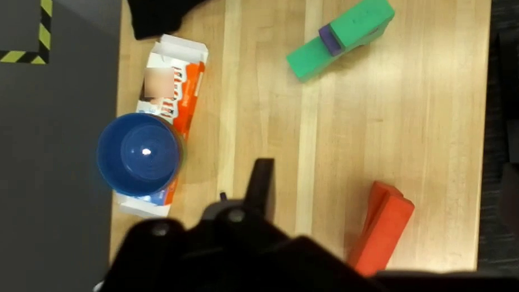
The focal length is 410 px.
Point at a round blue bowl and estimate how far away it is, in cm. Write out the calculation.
Position in the image: (140, 143)
Endpoints: (139, 113), (139, 196)
Span in pixels = 196 - 113 = 83 px
Actual span ~ 12.0 cm
Depth = focal length * actual span / span in pixels = 410 * 12.0 / 83 = 59.3 cm
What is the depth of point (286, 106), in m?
0.672
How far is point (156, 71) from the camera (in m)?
0.654
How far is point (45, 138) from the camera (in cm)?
180.0
